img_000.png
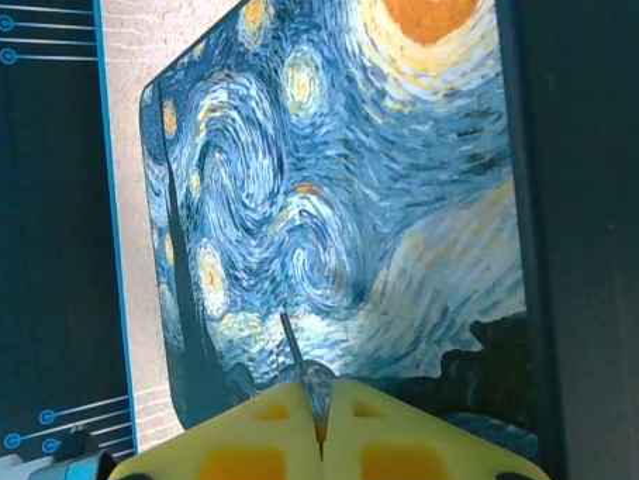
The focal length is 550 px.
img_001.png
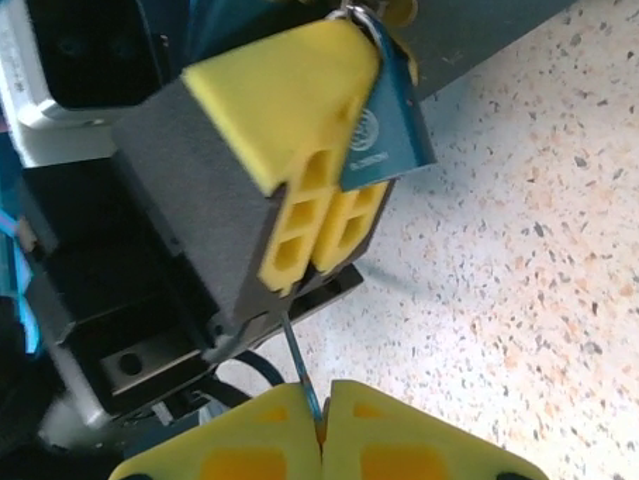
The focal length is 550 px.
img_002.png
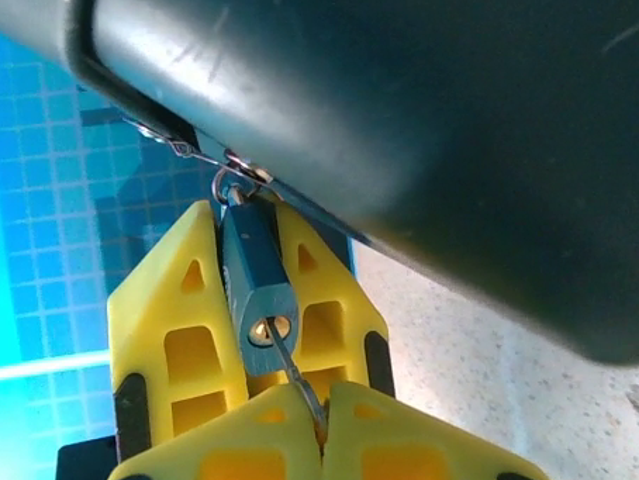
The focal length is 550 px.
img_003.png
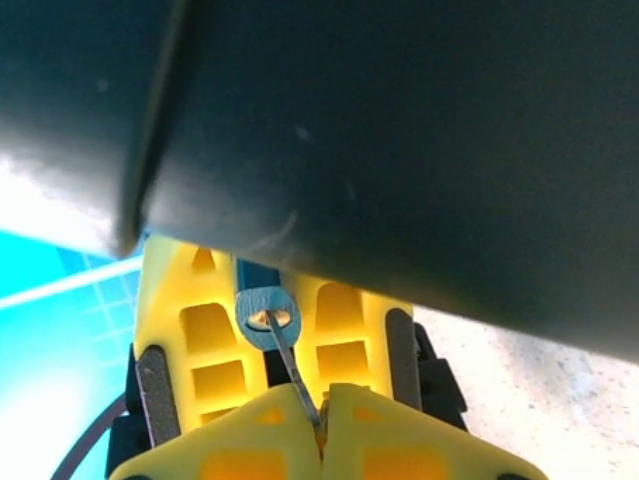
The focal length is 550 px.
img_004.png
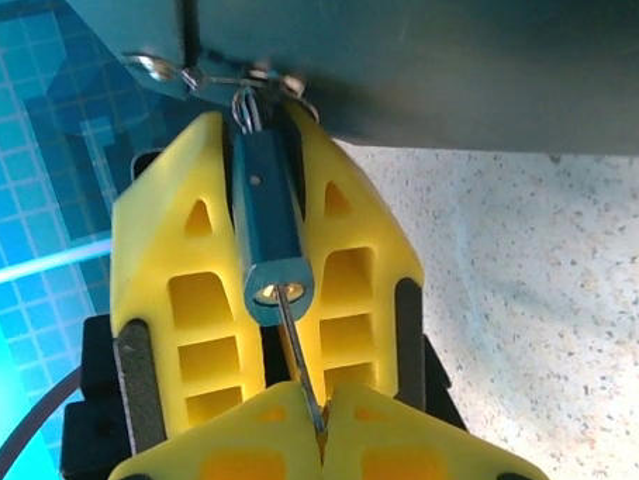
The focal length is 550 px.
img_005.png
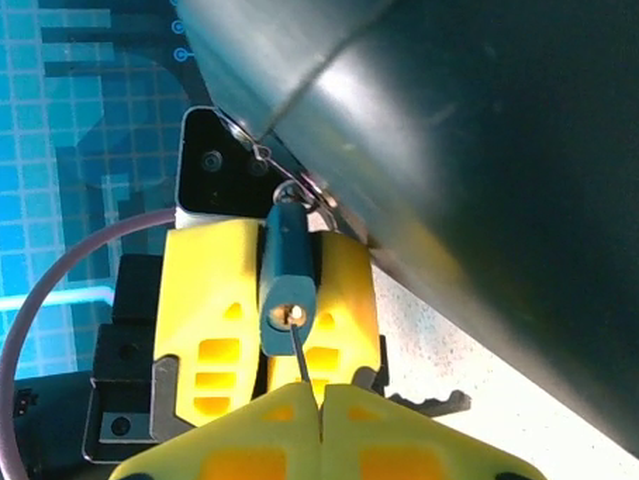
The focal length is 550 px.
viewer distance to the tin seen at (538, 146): 5.1 centimeters
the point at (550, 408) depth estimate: 26.0 centimeters
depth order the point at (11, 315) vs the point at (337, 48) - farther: the point at (11, 315)
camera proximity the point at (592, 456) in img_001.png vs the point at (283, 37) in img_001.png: the point at (283, 37) in img_001.png
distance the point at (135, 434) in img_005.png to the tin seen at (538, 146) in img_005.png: 16.7 centimeters
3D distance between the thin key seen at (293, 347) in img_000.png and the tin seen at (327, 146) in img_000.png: 4.6 centimeters
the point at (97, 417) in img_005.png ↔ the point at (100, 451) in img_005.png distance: 1.0 centimeters
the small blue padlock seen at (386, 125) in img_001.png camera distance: 11.6 centimeters
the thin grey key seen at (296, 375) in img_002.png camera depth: 9.4 centimeters
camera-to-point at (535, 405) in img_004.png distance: 25.9 centimeters
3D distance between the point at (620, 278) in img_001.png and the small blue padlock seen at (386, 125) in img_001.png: 8.3 centimeters
